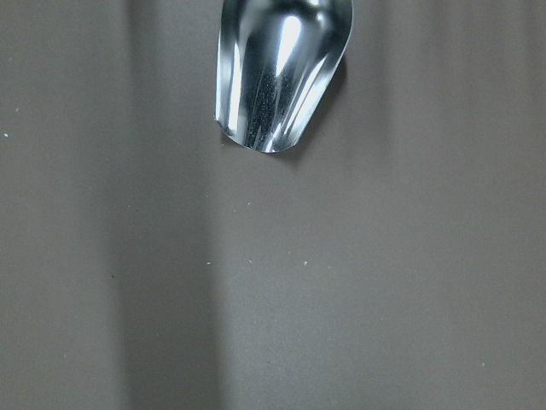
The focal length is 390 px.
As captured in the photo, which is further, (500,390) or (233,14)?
(500,390)

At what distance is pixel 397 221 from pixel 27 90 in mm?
328

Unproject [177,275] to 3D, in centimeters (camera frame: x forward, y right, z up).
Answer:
(33.6, -8.2, -6.1)

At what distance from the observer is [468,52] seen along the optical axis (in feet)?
1.066

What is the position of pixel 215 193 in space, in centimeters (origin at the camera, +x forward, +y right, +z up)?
(33.2, -4.9, 0.9)

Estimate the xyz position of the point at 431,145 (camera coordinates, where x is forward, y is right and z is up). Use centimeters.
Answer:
(32.9, 13.1, 4.8)

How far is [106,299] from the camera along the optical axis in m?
0.337

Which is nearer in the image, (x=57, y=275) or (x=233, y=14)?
(x=233, y=14)

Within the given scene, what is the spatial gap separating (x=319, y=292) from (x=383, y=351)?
0.076 metres

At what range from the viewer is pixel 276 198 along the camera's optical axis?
332mm

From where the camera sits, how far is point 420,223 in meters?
0.333

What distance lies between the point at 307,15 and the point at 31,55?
9.02 inches

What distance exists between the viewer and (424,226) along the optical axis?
333mm

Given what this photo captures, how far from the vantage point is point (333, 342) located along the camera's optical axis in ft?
1.113

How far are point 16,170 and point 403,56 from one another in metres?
0.336

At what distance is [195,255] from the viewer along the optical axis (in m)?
0.335

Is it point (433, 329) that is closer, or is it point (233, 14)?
point (233, 14)

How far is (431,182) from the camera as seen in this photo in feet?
1.086

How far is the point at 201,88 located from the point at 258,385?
25.8 centimetres

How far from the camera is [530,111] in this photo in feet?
1.074
